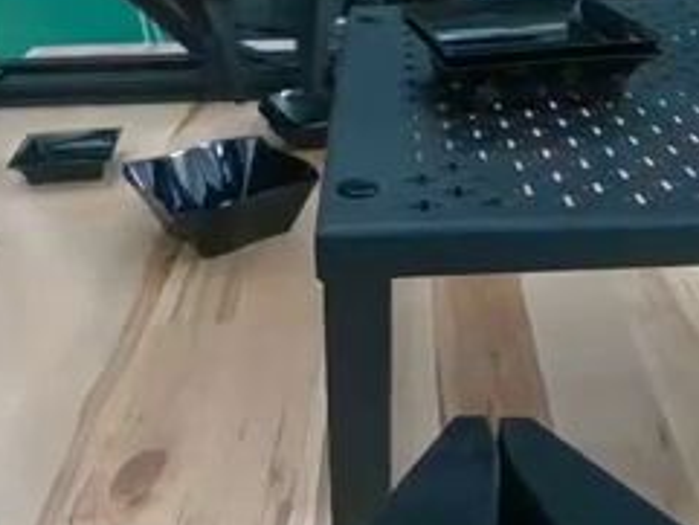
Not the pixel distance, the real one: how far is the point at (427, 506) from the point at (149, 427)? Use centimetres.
My estimate is 29.9 centimetres.
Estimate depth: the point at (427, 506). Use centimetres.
Roughly 7.9 centimetres from the viewpoint.
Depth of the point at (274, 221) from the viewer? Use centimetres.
It's 50.3 centimetres away.
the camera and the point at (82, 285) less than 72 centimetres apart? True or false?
True.
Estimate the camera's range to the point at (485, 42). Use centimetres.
26.3 centimetres.
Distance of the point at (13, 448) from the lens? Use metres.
It's about 0.357 metres away.
